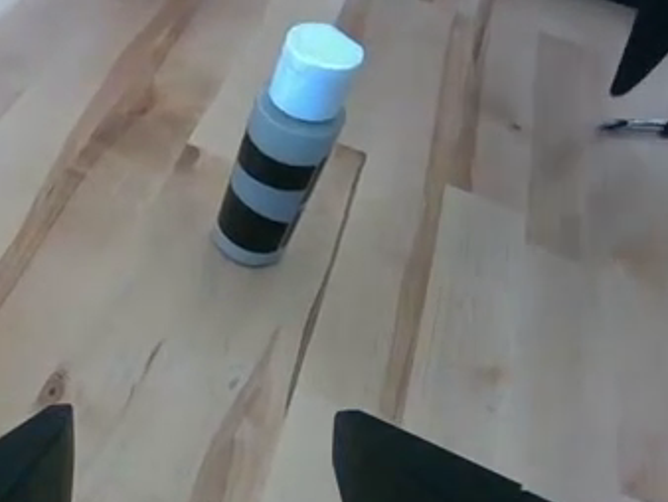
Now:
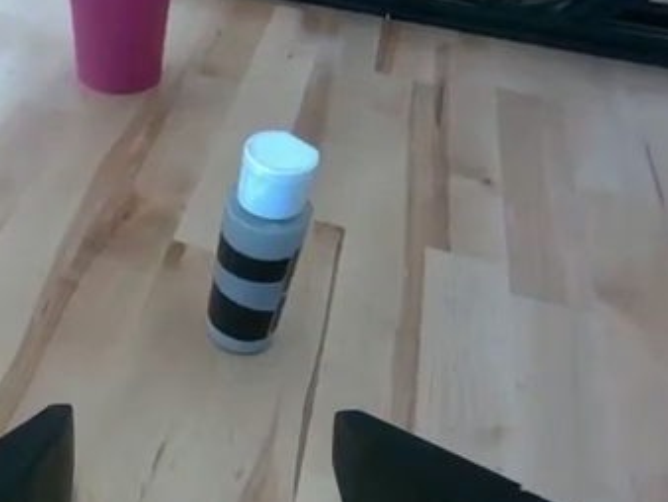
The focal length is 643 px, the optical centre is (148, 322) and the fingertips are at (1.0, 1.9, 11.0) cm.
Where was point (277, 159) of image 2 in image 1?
[322, 50]
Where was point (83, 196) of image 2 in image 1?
[100, 86]
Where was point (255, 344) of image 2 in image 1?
[264, 257]
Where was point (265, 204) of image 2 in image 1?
[300, 102]
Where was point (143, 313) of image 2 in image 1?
[149, 215]
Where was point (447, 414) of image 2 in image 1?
[447, 350]
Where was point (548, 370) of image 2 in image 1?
[552, 321]
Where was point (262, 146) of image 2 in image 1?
[307, 34]
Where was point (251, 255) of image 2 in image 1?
[276, 158]
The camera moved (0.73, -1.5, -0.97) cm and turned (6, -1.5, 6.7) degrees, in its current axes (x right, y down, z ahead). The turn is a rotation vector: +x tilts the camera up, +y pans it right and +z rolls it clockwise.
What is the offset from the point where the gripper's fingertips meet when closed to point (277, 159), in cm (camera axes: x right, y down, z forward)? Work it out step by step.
In image 1: (322, 50)
Lens distortion: small
Without the rotation = (322, 50) rotated by (-6, 1.5, -6.7) degrees = (305, 106)
Parallax in y = 106 - 159 = -53 px
Pixels from centre = 106 - 322 = -216 px
Depth = (focal length * move down - pixels from centre * move ahead) / parallax = (643 * (-1.5) - (-216) * (-0.97)) / (-53) = (-964.5 - 209.52) / (-53) = -1174.02 / (-53) = 22.2 cm
Right of the camera = (x - centre x) * depth / focal length = (277 - 148) * 22.2 / 643 = 4.5 cm
Down from the camera = (y - centre y) * depth / focal length = (159 - 322) * 22.2 / 643 = -5.6 cm
Offset = (right, down, depth) - fingertips = (4.5, -5.6, 22.2) - (1.0, 1.9, 11.0) = (3.5, -7.5, 11.2) cm
Between the fingers? no
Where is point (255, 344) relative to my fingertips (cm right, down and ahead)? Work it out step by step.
In image 1: (264, 257)
Lens distortion: small
Without the rotation = (264, 257) rotated by (-6, 1.5, -6.7) degrees = (276, 310)
Parallax in y = 310 - 344 = -34 px
Pixels from centre = 310 - 322 = -12 px
Depth = (focal length * move down - pixels from centre * move ahead) / parallax = (643 * (-1.5) - (-12) * (-0.97)) / (-34) = (-964.5 - 11.64) / (-34) = -976.14 / (-34) = 28.7 cm
Right of the camera = (x - centre x) * depth / focal length = (255 - 148) * 28.7 / 643 = 4.8 cm
Down from the camera = (y - centre y) * depth / focal length = (344 - 322) * 28.7 / 643 = 1.0 cm
Offset = (right, down, depth) - fingertips = (4.8, 1.0, 28.7) - (1.0, 1.9, 11.0) = (3.8, -0.9, 17.7) cm
Between the fingers? no
